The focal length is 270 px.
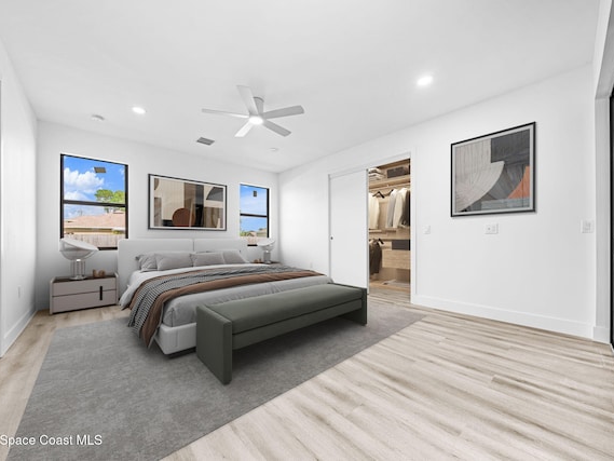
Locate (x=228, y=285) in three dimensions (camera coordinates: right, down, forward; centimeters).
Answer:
(-78, 54, 262)

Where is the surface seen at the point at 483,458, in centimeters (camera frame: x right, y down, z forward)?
(78, 100, 121)

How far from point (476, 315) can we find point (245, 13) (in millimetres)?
3845

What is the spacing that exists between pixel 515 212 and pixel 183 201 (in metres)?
4.96

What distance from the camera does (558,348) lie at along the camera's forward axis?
239 centimetres

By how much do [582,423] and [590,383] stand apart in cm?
57

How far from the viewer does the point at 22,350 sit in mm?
2244

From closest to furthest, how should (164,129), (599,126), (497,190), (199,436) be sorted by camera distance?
(199,436) → (599,126) → (497,190) → (164,129)

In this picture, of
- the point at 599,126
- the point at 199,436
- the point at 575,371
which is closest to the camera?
the point at 199,436

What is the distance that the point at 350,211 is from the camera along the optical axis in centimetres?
498

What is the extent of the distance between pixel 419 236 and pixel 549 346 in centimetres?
180

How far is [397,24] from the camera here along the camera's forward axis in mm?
2068

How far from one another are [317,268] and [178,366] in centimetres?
370

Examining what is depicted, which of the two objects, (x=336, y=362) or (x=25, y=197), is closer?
(x=336, y=362)

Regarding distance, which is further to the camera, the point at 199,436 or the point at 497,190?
the point at 497,190

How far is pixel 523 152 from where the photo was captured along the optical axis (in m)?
3.01

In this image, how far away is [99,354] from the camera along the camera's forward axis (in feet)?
7.21

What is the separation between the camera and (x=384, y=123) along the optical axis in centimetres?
388

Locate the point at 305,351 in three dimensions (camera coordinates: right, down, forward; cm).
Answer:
(-2, 103, 230)

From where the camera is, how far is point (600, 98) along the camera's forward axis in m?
2.56

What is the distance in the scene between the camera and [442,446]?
4.19 ft

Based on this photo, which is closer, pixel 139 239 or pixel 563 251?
pixel 563 251

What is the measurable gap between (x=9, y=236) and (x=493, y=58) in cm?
469
